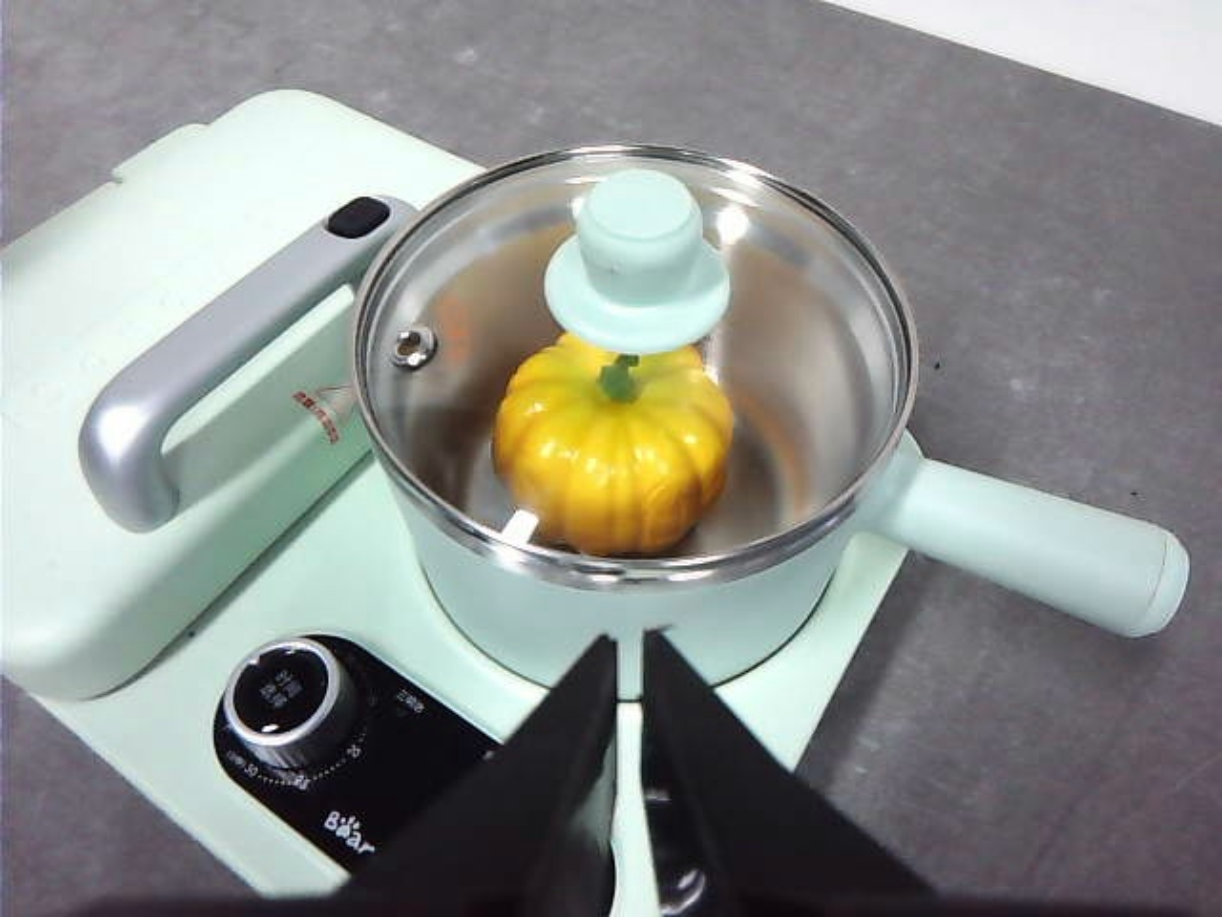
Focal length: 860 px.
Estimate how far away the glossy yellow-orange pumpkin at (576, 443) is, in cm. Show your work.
Physical span ~ 7.5 cm
Opposite edges: (495, 436), (725, 458)
Span in pixels = sqrt((725 - 495)**2 + (458 - 436)**2) = 231 px
Distance = focal length * physical span / span in pixels = 860 * 7.5 / 231 = 27.9 cm
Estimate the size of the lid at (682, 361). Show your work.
Physical span ~ 15.2 cm
Opposite edges: (358, 370), (913, 356)
Span in pixels = sqrt((913 - 358)**2 + (370 - 356)**2) = 555 px
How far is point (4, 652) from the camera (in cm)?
24.9
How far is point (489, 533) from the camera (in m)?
0.207
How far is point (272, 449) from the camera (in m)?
0.285
